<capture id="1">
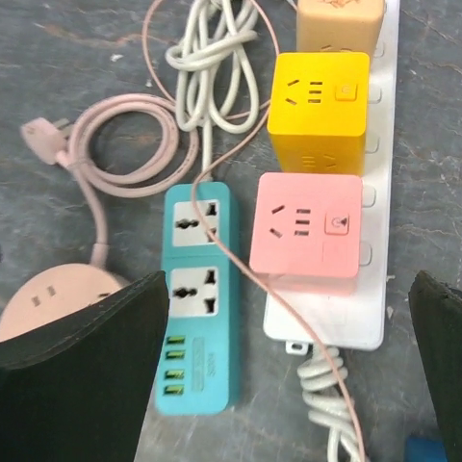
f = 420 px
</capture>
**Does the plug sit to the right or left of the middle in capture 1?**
Left

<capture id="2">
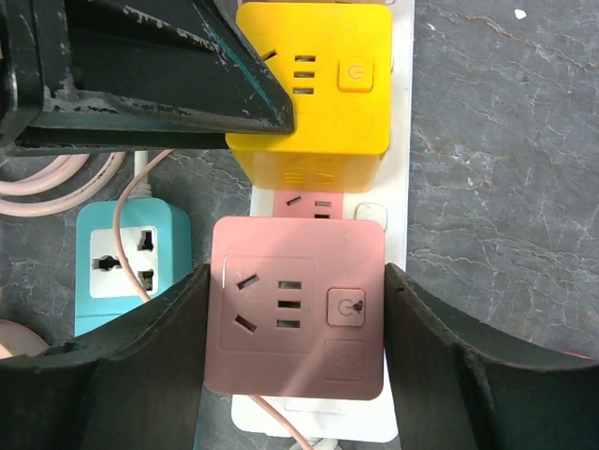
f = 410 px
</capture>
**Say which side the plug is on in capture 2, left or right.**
Left

